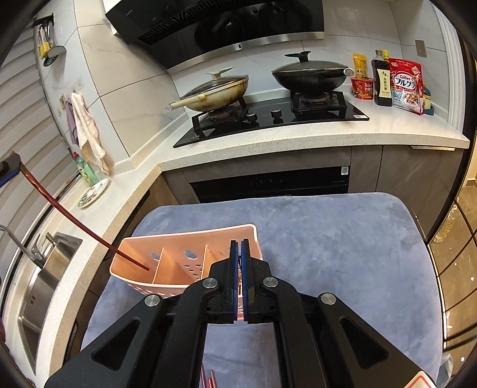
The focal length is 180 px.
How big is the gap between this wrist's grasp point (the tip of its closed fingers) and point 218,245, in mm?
81

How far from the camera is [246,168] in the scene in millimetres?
607

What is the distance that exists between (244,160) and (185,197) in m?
0.326

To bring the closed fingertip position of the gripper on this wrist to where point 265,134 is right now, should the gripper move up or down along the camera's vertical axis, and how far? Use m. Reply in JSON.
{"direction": "up", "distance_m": 0.242}

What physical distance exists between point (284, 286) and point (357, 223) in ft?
1.007

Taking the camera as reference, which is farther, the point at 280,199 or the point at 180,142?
the point at 180,142

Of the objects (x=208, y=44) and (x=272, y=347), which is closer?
(x=272, y=347)

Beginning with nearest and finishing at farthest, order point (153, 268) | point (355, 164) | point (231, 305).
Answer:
point (231, 305) < point (153, 268) < point (355, 164)

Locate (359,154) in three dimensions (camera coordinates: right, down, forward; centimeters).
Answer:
(38.0, -14.6, 48.4)

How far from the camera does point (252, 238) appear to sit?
0.611 ft

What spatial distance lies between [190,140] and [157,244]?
0.572 m

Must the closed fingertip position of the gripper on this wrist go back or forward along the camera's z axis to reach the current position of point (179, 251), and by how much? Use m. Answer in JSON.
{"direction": "forward", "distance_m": 0.092}

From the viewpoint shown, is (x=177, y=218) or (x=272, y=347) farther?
(x=177, y=218)

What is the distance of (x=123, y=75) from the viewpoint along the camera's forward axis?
1.872ft

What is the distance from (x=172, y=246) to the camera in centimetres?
21.7

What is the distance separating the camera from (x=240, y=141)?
562 millimetres

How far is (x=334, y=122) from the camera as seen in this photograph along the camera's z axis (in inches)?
20.06

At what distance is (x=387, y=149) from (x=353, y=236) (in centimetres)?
38.9

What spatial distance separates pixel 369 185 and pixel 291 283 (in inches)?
20.45

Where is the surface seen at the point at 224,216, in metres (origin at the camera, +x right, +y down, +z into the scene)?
(-0.033, 0.036, 0.415)

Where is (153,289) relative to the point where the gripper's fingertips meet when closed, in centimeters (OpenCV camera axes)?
(-9.4, 5.9, 3.8)

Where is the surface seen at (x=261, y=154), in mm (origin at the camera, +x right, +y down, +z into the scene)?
(67, -144, 556)

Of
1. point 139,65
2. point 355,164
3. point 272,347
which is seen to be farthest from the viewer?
point 139,65

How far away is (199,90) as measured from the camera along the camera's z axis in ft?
2.128

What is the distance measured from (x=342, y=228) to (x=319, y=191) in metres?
0.335

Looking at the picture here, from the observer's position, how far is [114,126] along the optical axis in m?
0.576

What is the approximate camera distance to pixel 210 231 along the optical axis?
193 millimetres
